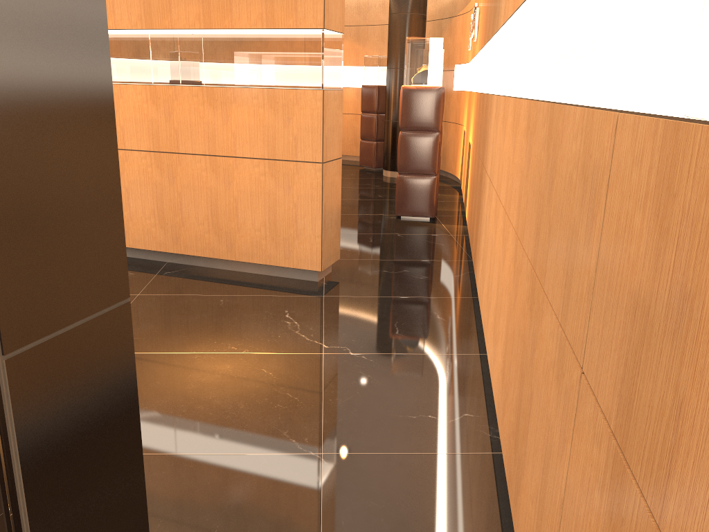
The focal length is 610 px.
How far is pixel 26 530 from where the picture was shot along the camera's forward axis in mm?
1360

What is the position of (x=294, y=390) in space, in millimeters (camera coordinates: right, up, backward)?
(-302, -627, -3097)

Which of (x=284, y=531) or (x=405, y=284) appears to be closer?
(x=284, y=531)

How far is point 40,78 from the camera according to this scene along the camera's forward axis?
125cm

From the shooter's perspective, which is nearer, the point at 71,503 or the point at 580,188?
the point at 580,188

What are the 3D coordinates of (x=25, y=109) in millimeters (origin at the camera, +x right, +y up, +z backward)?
(-657, 313, -1225)

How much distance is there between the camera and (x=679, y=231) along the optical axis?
795 millimetres

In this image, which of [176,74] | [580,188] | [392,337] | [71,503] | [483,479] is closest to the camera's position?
[580,188]

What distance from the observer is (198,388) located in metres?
3.08

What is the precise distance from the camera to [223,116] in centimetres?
465

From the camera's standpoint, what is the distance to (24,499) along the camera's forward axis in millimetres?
1341

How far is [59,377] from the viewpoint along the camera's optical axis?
1.40m

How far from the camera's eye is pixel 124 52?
478 centimetres

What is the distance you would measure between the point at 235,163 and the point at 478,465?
3075mm

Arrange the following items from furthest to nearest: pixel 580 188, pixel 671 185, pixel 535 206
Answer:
pixel 535 206
pixel 580 188
pixel 671 185

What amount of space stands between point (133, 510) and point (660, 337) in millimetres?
1481

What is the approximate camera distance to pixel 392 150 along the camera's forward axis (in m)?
10.4

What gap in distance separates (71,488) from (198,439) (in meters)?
1.19

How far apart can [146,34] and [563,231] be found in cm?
415

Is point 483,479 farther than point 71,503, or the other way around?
point 483,479

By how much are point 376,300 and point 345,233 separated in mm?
2098

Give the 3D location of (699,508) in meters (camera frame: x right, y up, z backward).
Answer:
(0.39, -0.27, -0.69)

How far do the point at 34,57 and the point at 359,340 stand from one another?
2724mm
